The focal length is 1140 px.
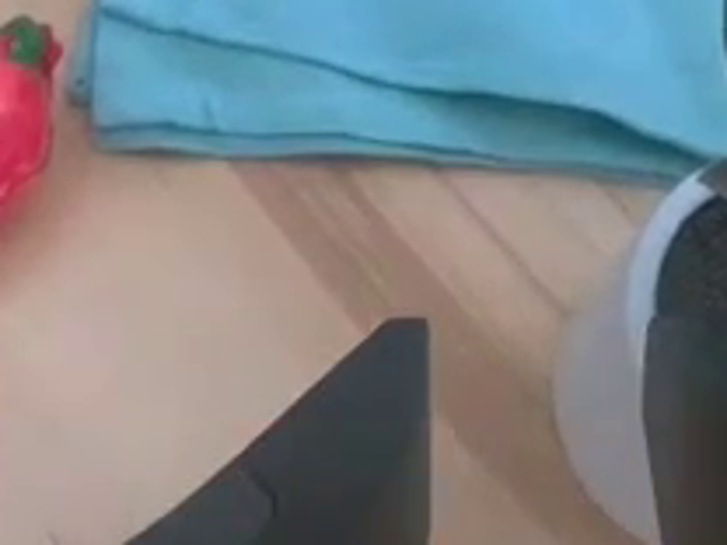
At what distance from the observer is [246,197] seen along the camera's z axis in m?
0.338

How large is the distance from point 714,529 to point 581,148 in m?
0.269

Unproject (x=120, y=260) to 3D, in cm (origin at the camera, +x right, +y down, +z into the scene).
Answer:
(-6.8, -0.4, 32.9)

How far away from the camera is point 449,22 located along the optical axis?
0.351 metres

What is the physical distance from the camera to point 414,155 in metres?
0.342

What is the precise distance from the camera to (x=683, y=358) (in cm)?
9.5

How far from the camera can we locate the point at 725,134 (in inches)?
13.54

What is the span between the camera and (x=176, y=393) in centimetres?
31.8

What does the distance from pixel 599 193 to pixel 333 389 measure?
273 millimetres

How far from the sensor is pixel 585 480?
316mm

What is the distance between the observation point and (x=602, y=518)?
1.040 ft

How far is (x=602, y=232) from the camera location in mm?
346

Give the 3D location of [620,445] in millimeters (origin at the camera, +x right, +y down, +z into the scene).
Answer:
(65, 43, 286)

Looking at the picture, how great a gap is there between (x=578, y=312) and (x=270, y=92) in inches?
4.44

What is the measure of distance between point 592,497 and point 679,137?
11.1 centimetres

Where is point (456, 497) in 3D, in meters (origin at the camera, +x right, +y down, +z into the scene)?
(0.026, 0.061, 0.316)

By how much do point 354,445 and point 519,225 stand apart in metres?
0.271

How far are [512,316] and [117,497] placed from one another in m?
0.120
